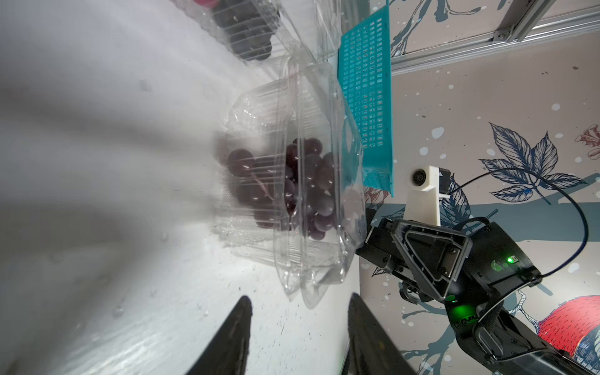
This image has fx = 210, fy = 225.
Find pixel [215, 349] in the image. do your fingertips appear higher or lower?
higher
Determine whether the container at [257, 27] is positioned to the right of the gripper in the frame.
no
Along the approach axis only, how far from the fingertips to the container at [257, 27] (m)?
about 0.105 m
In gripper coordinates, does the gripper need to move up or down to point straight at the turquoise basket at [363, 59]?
up
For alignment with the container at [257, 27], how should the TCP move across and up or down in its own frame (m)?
left by 0.027 m, up by 0.111 m
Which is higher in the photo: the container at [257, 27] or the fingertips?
the container at [257, 27]
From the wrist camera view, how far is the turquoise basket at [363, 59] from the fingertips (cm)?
about 44.8 cm
